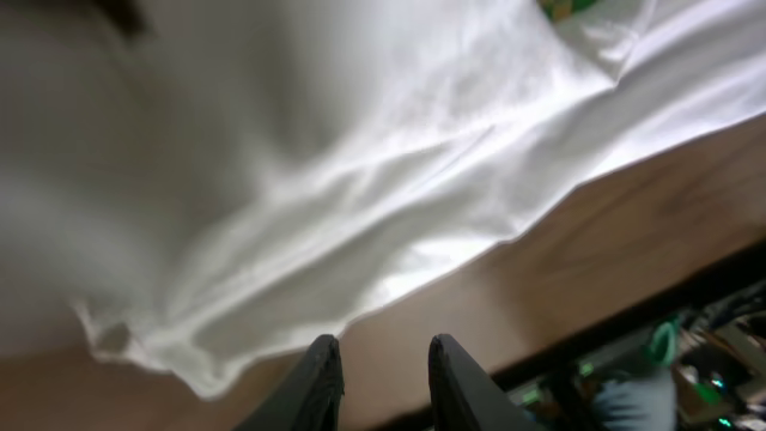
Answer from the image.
The white cloth at (269, 162) is positioned to the gripper's left.
The up/down move of the end effector in its own frame that lines it up with the white cloth at (269, 162) is 3 cm up.
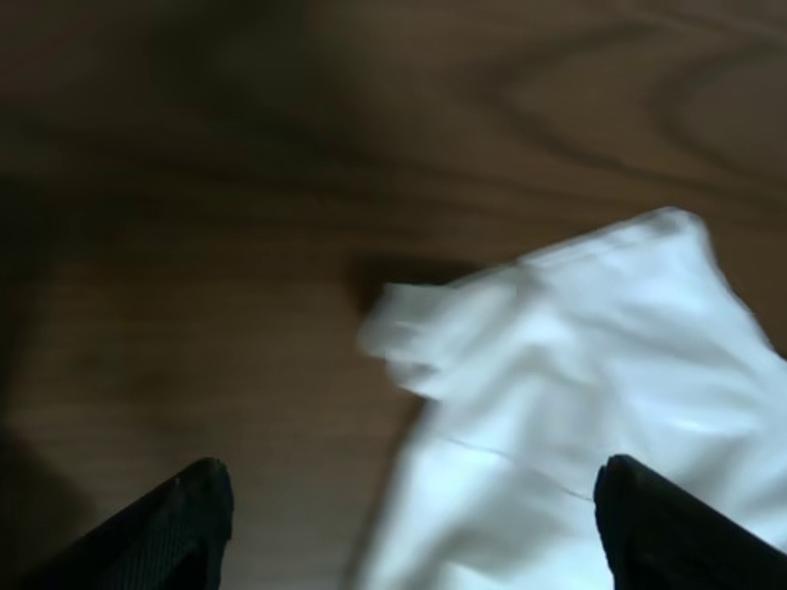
The white garment at (587, 354) is positioned to the gripper's right.
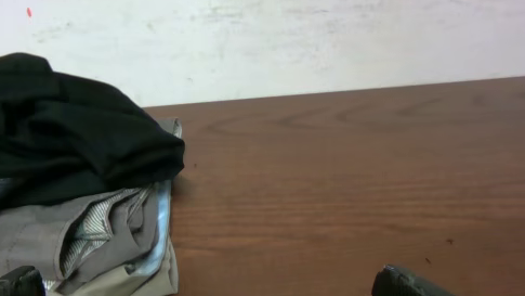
The black garment at (14, 120) is positioned to the gripper's left.
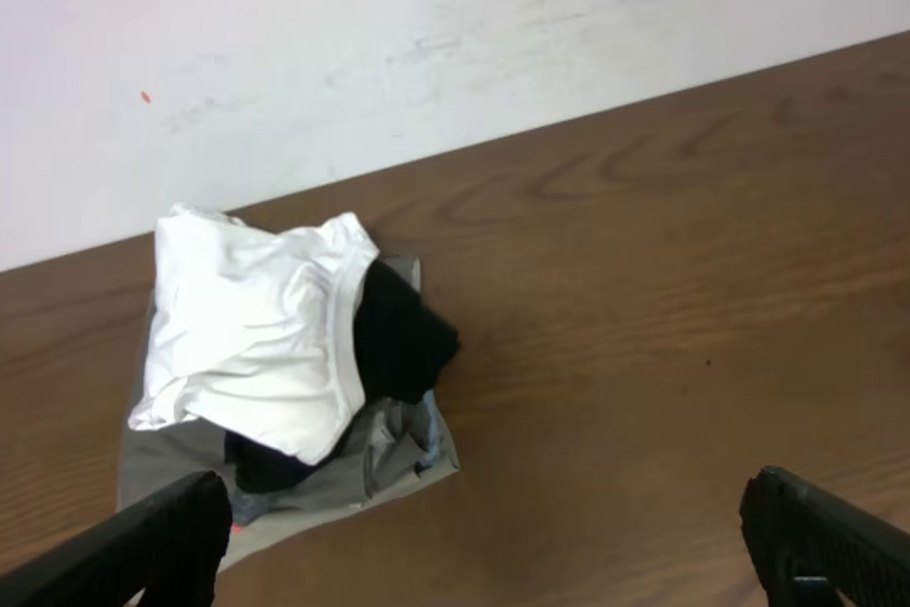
The white garment at (256, 289) is positioned to the gripper's left.
